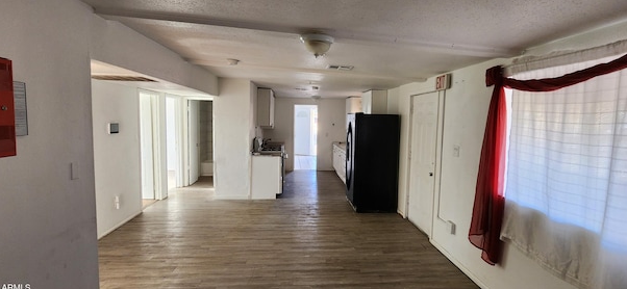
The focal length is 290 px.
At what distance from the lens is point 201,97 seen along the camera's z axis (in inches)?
205

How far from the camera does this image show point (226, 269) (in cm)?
287

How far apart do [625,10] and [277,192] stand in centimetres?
480

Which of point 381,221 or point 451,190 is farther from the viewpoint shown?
point 381,221

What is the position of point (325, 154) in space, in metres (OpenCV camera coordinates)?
(0.36, 0.30, 8.72)

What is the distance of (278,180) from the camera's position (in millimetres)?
5350

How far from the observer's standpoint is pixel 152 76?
2.52m

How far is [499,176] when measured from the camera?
2.47 m

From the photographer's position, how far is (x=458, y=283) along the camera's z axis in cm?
278

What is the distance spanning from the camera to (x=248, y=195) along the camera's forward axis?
5.33 m

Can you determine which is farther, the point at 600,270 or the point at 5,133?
the point at 600,270

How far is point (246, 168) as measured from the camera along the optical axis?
526 centimetres

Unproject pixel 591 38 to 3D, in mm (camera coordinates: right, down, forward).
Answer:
(1747, -664, 1823)

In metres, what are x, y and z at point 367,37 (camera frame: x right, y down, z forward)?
(0.39, -0.77, 2.09)

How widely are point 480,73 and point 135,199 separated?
4858 mm

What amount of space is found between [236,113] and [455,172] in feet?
11.9

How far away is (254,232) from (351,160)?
6.90ft

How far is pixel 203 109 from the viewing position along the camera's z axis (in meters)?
7.25

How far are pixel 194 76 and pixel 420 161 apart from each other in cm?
335

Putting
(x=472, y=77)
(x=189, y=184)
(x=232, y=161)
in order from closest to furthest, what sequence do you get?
1. (x=472, y=77)
2. (x=232, y=161)
3. (x=189, y=184)

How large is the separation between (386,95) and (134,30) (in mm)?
4322

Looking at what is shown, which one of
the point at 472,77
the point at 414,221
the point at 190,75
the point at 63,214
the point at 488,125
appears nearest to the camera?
the point at 63,214

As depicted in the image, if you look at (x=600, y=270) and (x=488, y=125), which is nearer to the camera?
(x=600, y=270)
